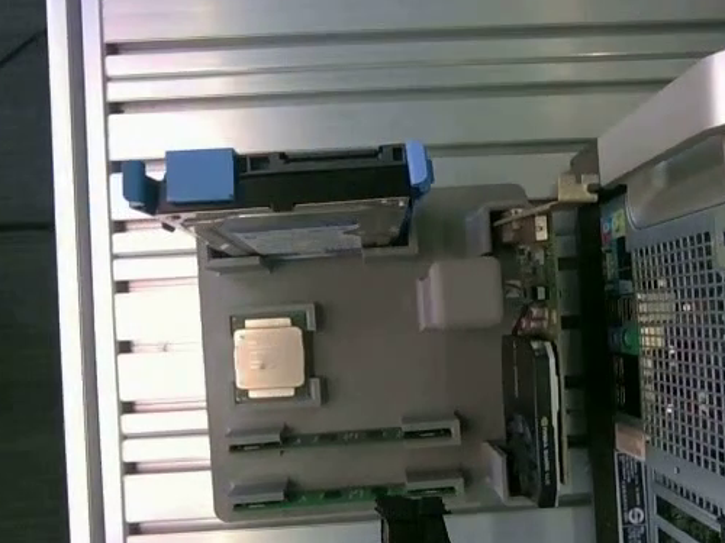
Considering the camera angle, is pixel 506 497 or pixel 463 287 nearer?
pixel 463 287

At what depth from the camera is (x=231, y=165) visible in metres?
0.224

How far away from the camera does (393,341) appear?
0.368m

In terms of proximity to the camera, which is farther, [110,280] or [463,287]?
[110,280]

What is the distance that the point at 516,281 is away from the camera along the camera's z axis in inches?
13.37

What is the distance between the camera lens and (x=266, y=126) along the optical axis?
391mm

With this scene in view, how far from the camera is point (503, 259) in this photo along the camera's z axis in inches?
14.14

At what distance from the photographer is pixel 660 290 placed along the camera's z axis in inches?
11.53

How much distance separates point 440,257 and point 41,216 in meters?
1.163

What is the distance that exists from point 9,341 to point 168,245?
1.071 metres

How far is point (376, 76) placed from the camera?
39.4 centimetres

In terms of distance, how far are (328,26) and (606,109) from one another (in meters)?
0.198

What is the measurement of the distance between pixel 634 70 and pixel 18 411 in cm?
131.4

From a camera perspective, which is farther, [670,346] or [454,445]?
[454,445]

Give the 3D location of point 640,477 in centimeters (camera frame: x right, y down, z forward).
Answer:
(17.1, 12.7, 33.7)

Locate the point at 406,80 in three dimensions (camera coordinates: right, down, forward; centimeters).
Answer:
(3.0, -12.9, 39.3)

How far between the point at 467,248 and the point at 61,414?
3.759ft

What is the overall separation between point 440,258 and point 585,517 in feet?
0.652

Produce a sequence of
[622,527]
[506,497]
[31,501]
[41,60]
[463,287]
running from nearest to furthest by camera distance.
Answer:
[463,287] → [506,497] → [622,527] → [31,501] → [41,60]

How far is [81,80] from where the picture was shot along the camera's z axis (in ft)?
1.304

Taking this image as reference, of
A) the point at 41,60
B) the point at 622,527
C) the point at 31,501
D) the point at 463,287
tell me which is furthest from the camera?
the point at 41,60

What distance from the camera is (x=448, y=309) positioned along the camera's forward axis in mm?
234

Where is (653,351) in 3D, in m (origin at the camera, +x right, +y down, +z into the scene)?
(0.159, 0.044, 0.303)
